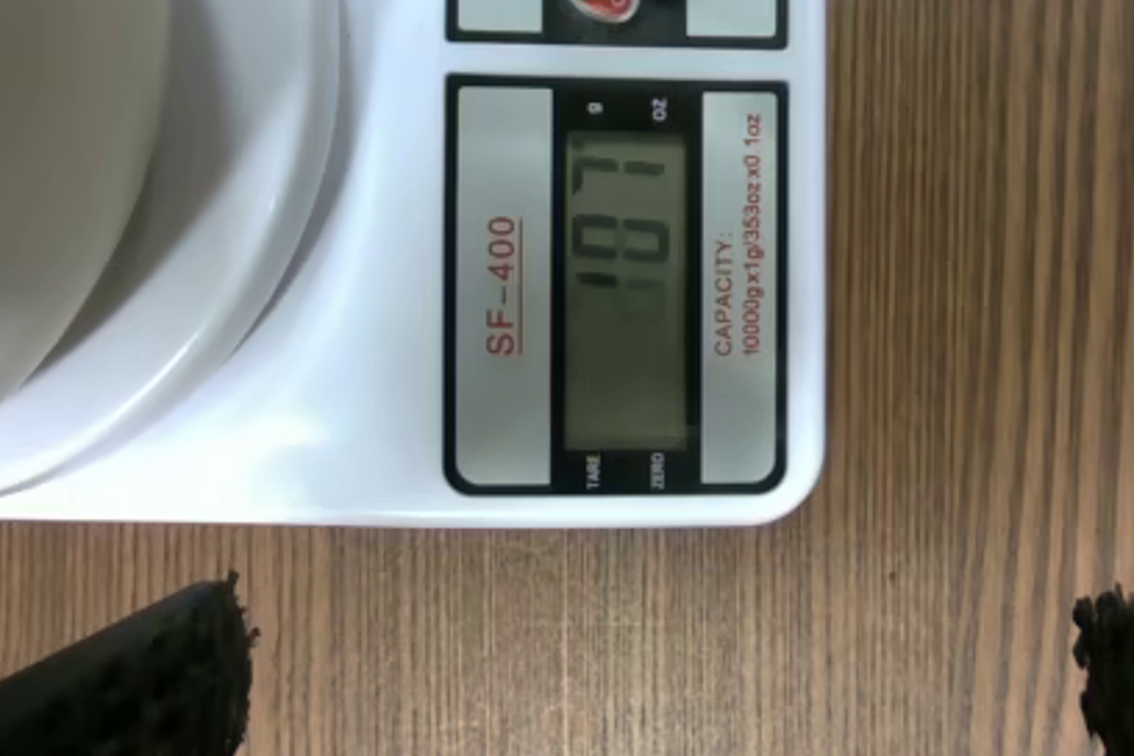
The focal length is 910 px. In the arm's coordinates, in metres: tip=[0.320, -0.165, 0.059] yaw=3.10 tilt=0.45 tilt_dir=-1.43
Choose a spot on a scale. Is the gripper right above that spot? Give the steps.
Scale: pixel (454, 315)
Going straight down, the gripper lands at: (712, 520)
Error right in the picture ≈ -0.041 m
Error up in the picture ≈ 0.033 m
Picture right, in the arm's axes = (cos(yaw), sin(yaw)) = (cos(3.10), sin(3.10)) = (-0.999, 0.042)
Picture up, in the arm's axes = (-sin(yaw), cos(yaw)) = (-0.042, -0.999)
Move = error right × picture right + error up × picture up = -0.041 × (-0.999, 0.042) + 0.033 × (-0.042, -0.999) = (0.040, -0.035) m
Target = tip + move = (0.320, -0.165) + (0.040, -0.035) = (0.360, -0.200) m
Distance to move = √(0.040² + (-0.035)²) = 0.053 m
Lined up (within 0.02 m)? 0.053 ≥ 0.02, so no
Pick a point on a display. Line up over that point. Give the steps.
Display: pixel (621, 165)
Going straight down, the gripper lands at: (712, 520)
Error right in the picture ≈ -0.015 m
Error up in the picture ≈ 0.057 m
Picture right, in the arm's axes = (cos(yaw), sin(yaw)) = (cos(3.10), sin(3.10)) = (-0.999, 0.042)
Picture up, in the arm's axes = (-sin(yaw), cos(yaw)) = (-0.042, -0.999)
Move = error right × picture right + error up × picture up = -0.015 × (-0.999, 0.042) + 0.057 × (-0.042, -0.999) = (0.013, -0.058) m
Target = tip + move = (0.320, -0.165) + (0.013, -0.058) = (0.333, -0.223) m
Distance to move = √(0.013² + (-0.058)²) = 0.059 m
Lined up already (within 0.02 m)? 0.059 ≥ 0.02, so no
